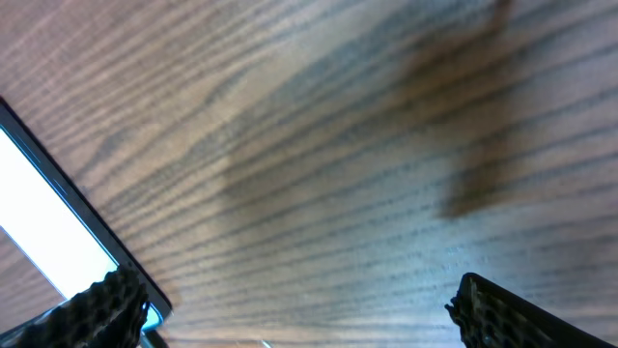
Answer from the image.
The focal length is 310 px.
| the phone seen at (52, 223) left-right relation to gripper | left |
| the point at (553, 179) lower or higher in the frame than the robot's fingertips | higher |
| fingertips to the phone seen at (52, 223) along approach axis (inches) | 3 |
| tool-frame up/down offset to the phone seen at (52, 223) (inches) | 1 down |
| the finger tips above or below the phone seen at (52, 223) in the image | below |
